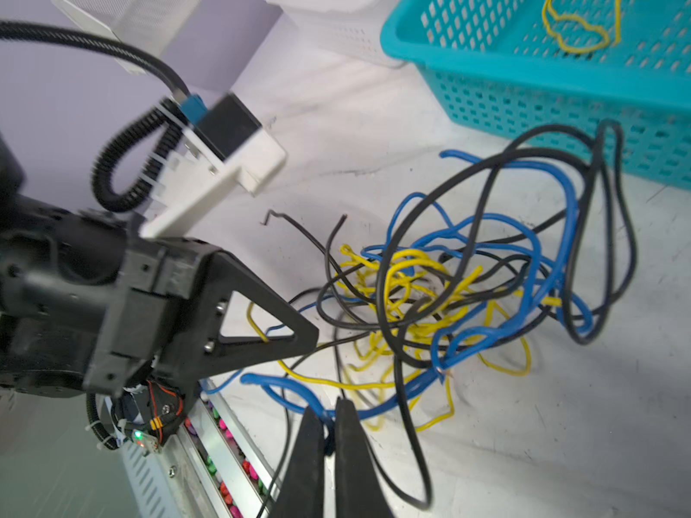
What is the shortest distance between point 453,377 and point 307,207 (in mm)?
222

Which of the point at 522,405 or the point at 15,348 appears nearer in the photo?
the point at 522,405

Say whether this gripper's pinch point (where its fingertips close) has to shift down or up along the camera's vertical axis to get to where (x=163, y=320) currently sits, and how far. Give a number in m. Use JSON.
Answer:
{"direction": "up", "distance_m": 0.023}

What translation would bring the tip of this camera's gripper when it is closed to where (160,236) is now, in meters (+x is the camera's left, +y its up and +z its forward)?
(0.088, 0.059, 0.049)

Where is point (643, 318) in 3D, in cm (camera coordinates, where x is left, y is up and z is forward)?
(-18.1, -3.4, 19.1)

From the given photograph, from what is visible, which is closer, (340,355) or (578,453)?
(578,453)

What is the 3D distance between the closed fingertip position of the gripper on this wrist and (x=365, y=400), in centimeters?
15.5

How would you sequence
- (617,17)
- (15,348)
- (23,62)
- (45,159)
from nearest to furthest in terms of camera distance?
1. (15,348)
2. (617,17)
3. (23,62)
4. (45,159)

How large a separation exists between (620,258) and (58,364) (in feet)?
1.432

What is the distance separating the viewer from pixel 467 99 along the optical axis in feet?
0.782

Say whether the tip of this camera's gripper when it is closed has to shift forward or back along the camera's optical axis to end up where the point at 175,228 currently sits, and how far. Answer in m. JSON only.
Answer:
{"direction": "forward", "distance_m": 0.053}

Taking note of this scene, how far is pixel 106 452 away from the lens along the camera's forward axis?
1.094 feet

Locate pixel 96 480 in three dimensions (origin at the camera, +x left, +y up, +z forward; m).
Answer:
(0.288, -0.239, 0.324)

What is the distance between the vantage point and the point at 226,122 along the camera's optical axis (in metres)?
0.152

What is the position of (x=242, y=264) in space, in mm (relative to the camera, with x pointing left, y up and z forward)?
(62, -3, 171)

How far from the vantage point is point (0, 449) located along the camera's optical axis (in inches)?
16.73

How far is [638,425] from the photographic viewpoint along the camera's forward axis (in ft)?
0.577

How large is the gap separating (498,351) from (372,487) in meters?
0.182

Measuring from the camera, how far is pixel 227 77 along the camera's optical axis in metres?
0.579

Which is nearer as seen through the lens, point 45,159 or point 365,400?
point 365,400

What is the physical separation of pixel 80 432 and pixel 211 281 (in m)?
0.403

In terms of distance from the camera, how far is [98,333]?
0.140 m

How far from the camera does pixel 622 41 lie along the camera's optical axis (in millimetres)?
256

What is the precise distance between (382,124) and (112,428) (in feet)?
1.558

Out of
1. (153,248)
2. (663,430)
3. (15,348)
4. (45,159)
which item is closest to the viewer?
(153,248)

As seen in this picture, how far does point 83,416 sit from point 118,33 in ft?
1.502

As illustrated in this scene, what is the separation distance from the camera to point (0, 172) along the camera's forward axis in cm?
10.7
